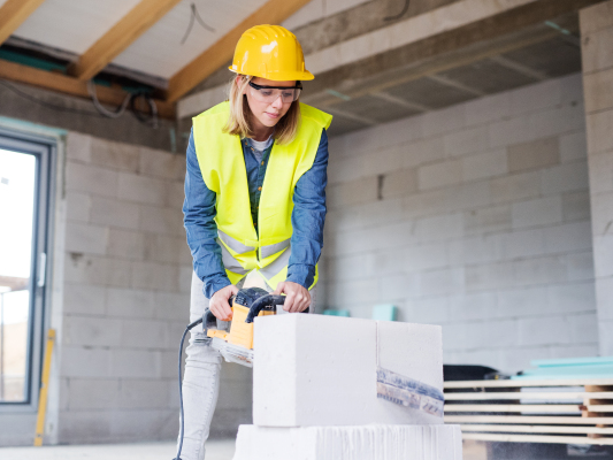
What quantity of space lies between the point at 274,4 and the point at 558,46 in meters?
2.01

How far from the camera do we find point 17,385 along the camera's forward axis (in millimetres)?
5058

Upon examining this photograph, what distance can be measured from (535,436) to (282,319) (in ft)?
6.75

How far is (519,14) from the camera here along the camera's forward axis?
419cm

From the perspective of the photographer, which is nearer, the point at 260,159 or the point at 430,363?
the point at 430,363

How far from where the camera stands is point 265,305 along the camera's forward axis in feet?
5.53

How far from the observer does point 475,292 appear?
18.5 ft

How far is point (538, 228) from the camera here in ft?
17.6

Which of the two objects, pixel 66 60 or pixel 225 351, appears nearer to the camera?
pixel 225 351

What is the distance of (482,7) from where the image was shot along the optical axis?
428 cm

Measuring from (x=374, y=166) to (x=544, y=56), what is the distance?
186 centimetres

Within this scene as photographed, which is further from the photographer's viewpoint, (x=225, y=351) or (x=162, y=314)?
(x=162, y=314)

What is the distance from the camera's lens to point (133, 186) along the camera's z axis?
5.69 m

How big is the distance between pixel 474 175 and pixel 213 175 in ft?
13.3

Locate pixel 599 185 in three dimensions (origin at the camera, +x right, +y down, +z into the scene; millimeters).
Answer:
(1519, -229, 3809)

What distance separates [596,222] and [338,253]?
312cm

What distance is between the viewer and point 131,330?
217 inches

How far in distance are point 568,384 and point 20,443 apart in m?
3.58

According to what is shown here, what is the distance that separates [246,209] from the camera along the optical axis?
2056mm

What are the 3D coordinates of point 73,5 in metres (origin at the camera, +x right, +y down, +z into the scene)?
(-1.57, -1.51, 4.87)

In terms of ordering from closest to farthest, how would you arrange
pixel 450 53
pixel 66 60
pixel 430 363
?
1. pixel 430 363
2. pixel 450 53
3. pixel 66 60

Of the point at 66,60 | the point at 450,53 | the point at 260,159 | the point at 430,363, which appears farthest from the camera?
the point at 66,60

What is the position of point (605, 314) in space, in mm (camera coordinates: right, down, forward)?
(1497, 423, 3682)
